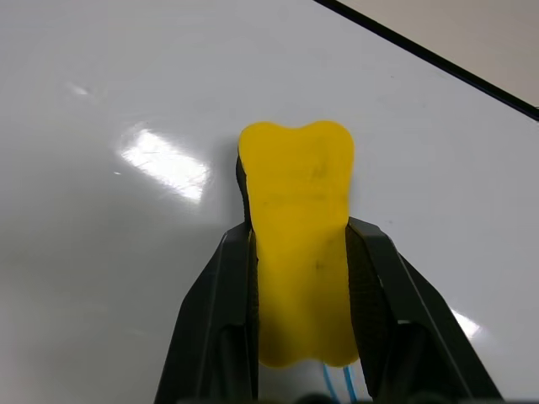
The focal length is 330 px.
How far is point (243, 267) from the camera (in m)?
0.072
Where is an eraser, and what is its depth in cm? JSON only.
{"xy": [299, 253], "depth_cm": 9.0}
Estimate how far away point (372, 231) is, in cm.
8.5
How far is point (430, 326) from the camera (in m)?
0.061
